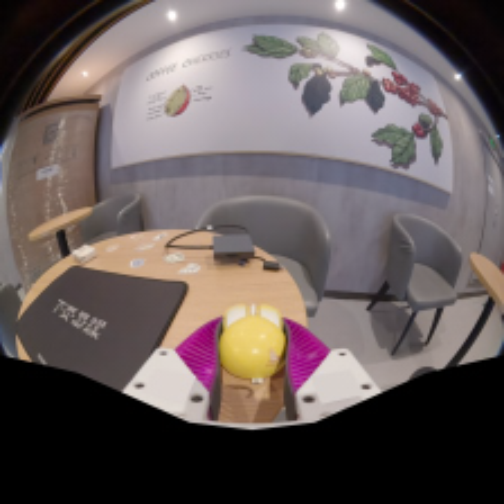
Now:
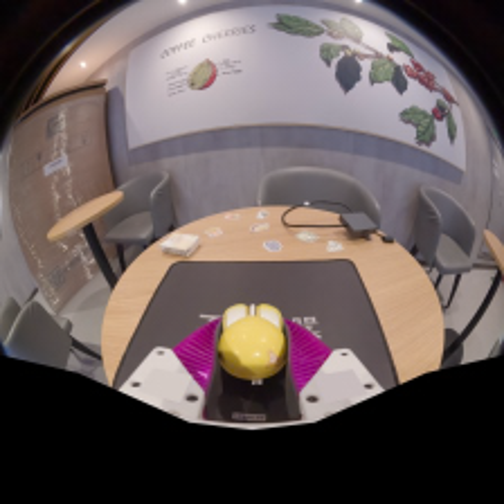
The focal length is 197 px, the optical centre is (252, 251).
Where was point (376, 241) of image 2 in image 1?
[252, 267]
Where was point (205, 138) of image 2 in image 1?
[174, 164]
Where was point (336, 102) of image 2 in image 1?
[300, 126]
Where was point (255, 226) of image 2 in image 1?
[143, 245]
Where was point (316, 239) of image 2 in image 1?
[179, 260]
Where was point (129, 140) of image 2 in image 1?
[112, 160]
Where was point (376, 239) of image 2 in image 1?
[257, 265]
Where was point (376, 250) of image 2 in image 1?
[240, 277]
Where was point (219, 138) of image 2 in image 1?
[186, 165]
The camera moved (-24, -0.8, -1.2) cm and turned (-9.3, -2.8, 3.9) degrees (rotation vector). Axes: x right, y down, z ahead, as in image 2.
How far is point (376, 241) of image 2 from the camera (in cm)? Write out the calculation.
In image 1: (252, 267)
Lens distortion: too large to triangulate
Depth by eye ≈ 35.0 cm
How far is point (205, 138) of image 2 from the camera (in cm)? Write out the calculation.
In image 1: (174, 164)
Lens distortion: too large to triangulate
Depth by eye ≈ 122.5 cm
